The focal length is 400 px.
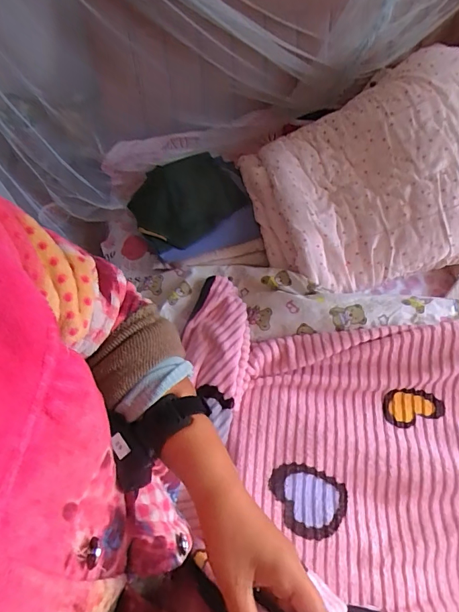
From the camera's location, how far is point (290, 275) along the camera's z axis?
947 mm

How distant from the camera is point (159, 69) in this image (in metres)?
0.841

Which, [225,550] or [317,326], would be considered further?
[317,326]

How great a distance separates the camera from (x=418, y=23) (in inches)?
40.23

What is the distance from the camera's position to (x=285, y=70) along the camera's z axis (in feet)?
3.555

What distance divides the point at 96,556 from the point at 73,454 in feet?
0.264

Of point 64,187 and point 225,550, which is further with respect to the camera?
point 64,187

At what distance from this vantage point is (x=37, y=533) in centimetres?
26.1

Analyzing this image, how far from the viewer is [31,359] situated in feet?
0.861

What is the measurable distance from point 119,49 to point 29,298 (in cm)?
71.1

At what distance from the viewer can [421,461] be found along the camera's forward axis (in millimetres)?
769

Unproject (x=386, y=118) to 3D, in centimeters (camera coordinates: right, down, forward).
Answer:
(36.1, -43.1, 92.1)

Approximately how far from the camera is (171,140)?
136.8 cm

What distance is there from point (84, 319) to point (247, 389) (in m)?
0.566

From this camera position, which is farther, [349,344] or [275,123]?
[275,123]

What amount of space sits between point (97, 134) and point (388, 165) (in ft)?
3.198

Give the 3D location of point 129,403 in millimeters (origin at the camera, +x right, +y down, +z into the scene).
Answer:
(-97, 95, 390)

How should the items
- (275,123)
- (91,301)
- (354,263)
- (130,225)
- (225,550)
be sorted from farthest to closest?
(275,123) → (130,225) → (354,263) → (91,301) → (225,550)

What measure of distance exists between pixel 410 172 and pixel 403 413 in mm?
528

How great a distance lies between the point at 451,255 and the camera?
87.4 cm

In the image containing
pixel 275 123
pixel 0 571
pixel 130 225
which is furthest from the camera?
pixel 275 123

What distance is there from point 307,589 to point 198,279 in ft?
2.483

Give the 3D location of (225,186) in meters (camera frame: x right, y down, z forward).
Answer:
(-0.012, -0.333, 1.110)
